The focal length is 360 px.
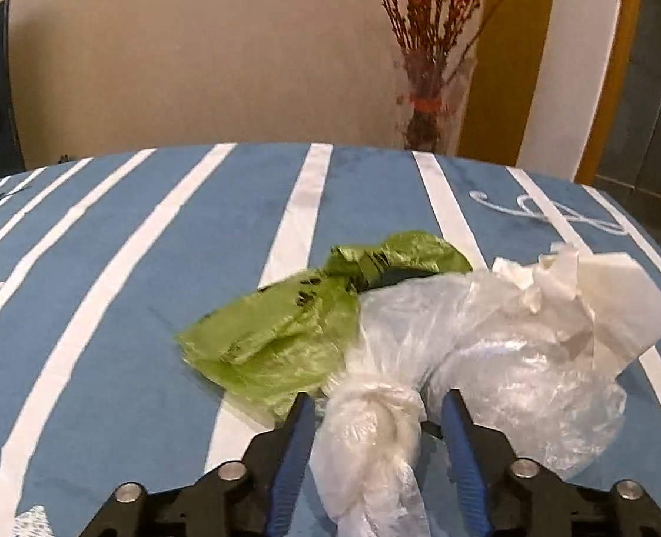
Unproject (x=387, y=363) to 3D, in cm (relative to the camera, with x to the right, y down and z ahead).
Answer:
(2.4, 4.0, 14.8)

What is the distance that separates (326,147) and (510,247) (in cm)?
26.9

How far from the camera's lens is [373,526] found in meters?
0.095

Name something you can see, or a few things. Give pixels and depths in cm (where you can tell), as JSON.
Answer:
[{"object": "white tissue", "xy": [594, 299], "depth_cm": 14.8}, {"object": "striped tablecloth", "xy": [87, 340], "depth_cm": 18.6}, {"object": "clear plastic bag", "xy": [476, 352]}, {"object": "green bag", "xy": [288, 328], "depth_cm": 17.2}]

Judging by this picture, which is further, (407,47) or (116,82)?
(116,82)

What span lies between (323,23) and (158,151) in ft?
1.597

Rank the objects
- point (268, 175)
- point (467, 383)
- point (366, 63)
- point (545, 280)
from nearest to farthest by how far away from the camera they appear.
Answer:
point (467, 383), point (545, 280), point (268, 175), point (366, 63)

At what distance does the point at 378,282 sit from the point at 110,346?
16.6 cm

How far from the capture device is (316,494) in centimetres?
12.5

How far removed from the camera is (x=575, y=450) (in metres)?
0.095

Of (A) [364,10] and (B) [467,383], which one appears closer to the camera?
(B) [467,383]

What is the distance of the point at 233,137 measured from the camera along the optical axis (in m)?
0.858

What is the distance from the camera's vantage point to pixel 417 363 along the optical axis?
5.57 inches

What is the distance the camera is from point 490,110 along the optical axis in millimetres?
747

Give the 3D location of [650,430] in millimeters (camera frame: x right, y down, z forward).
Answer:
(183, 89, 132)

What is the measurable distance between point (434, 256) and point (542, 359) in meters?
0.127

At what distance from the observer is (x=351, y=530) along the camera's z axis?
0.096m

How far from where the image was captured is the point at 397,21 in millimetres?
428
